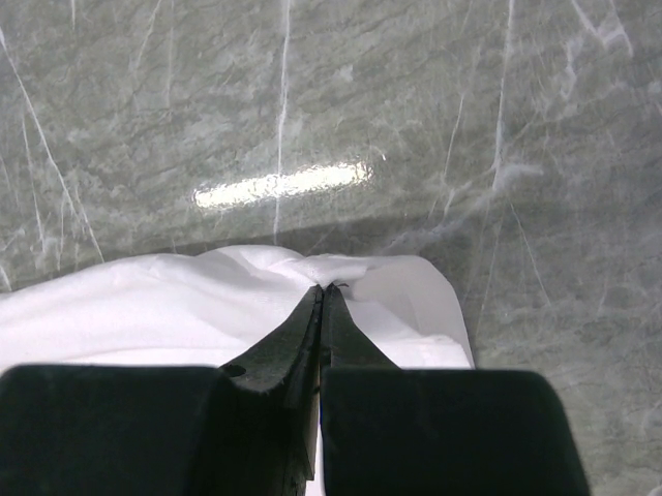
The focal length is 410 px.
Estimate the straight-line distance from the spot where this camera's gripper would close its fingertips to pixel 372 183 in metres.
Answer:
0.09

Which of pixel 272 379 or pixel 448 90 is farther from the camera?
pixel 448 90

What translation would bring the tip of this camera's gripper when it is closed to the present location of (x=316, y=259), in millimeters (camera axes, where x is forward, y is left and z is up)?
(87, 8, 10)

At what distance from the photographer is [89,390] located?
3.3 centimetres

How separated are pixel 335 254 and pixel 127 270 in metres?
0.15

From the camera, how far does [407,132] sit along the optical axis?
21.0cm

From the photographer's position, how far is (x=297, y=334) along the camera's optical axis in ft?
0.32

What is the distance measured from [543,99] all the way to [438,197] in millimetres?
66

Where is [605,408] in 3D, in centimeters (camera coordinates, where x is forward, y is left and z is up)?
(21.0, -13.9, -8.5)

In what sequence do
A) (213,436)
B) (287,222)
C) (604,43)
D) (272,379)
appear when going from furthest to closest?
(287,222)
(604,43)
(272,379)
(213,436)

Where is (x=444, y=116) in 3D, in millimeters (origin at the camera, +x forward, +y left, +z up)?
(203, -53, 65)

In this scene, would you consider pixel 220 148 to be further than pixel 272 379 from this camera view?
Yes

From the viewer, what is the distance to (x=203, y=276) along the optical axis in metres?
0.27

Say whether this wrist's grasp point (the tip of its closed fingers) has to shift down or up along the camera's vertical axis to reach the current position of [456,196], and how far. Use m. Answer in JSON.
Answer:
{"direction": "up", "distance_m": 0.044}

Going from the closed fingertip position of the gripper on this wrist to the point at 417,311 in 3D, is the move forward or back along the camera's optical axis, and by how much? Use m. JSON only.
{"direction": "forward", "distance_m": 0.081}

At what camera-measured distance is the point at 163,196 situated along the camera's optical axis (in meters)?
0.26

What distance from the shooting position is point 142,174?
0.869ft

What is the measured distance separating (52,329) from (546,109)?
370mm

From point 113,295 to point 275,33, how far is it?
0.695ft

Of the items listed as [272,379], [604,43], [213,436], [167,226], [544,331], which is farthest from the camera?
[167,226]

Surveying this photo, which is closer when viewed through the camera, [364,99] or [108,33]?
[364,99]

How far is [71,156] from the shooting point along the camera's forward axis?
0.28 meters

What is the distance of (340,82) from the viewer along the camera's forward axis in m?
0.21

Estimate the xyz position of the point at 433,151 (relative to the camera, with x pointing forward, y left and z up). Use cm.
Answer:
(20.8, -4.9, 4.8)

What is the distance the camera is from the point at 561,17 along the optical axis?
7.06 inches

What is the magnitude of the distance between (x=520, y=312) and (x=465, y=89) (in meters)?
0.12
